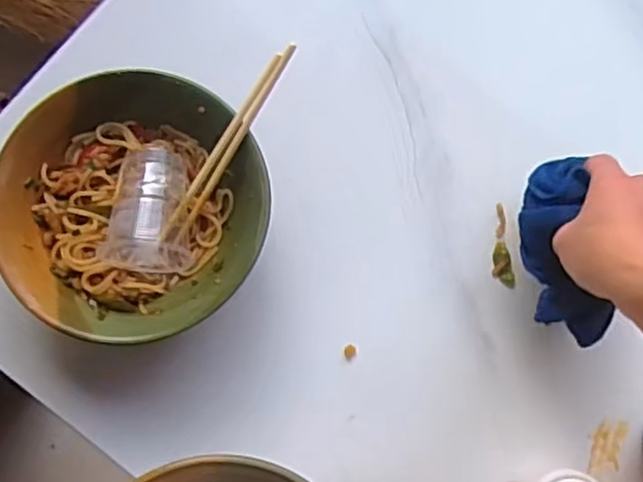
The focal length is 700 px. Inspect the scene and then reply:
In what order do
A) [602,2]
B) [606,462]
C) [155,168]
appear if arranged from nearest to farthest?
[155,168] < [606,462] < [602,2]

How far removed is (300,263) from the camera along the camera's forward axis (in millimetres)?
553

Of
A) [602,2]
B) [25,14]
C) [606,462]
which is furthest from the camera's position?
[25,14]

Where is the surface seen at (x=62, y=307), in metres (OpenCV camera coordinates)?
(-0.178, 0.046, 0.486)

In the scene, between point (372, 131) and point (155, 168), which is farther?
point (372, 131)

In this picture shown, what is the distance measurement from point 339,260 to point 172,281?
0.428ft

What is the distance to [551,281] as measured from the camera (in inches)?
19.95

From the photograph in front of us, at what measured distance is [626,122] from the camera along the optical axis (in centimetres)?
59.0

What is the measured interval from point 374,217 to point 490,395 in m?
0.167

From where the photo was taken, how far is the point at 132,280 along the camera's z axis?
0.508 m

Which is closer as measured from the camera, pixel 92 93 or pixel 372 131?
pixel 92 93

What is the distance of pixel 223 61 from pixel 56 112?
0.161m

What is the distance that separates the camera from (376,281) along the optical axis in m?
0.557

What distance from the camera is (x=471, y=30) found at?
1.943ft

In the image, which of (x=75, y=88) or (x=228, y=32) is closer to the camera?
(x=75, y=88)

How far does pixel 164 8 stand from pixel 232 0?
5.9 centimetres

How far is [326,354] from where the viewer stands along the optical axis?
55.0 centimetres

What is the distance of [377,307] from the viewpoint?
55.5 cm

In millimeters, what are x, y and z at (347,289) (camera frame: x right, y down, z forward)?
(20, 38, 555)

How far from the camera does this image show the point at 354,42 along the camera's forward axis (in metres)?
0.591

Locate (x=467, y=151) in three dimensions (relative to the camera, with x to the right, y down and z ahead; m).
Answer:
(0.122, -0.075, 0.579)

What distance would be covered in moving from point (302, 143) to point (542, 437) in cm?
30.1

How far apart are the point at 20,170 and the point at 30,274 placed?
0.074m
